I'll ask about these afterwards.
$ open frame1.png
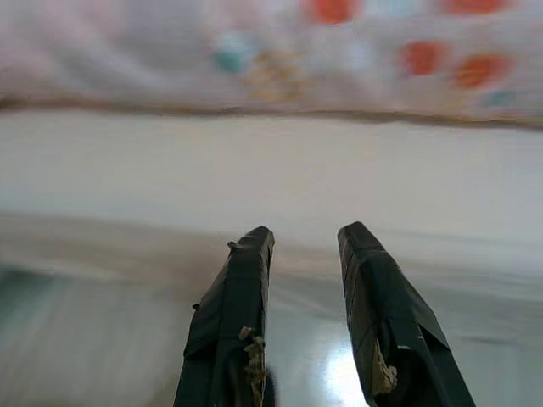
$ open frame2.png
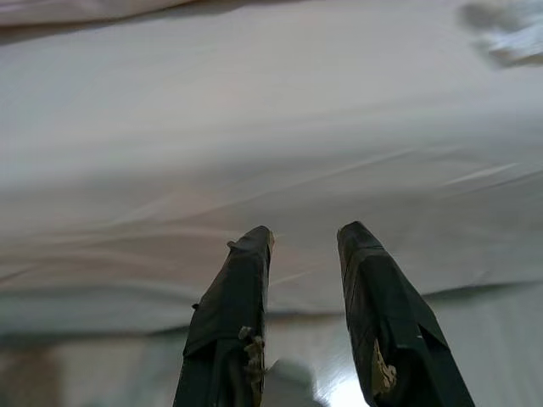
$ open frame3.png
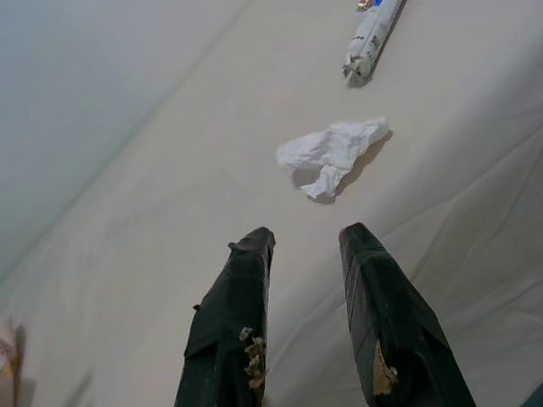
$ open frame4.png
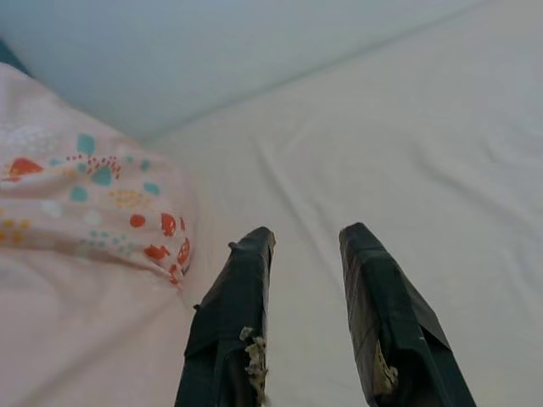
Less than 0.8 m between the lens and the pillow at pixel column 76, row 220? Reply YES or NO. YES.
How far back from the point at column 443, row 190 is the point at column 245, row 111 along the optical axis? 0.346 m.
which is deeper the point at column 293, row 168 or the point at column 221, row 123 The point at column 221, row 123.
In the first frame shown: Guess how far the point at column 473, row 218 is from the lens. 0.267 m.
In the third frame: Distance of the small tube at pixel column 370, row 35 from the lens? 0.293 m.
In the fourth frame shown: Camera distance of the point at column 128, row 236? 0.373 m.
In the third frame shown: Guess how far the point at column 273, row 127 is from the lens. 0.327 m.
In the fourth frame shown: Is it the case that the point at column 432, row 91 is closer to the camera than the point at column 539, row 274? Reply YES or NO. NO.
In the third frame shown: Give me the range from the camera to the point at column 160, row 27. 0.863 m.
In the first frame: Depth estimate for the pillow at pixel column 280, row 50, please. 0.269 m.
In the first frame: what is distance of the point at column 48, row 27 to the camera 0.294 m.
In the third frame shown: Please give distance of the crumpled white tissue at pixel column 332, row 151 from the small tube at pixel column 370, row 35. 0.133 m.
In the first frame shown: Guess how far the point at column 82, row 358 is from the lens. 0.847 m.
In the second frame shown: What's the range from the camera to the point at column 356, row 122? 0.201 m.
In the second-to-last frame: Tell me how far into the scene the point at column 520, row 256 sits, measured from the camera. 0.244 m.
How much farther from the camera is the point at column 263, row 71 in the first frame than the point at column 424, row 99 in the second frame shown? 0.092 m.
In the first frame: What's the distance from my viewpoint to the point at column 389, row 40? 0.246 m.
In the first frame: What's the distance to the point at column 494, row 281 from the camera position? 0.275 m.
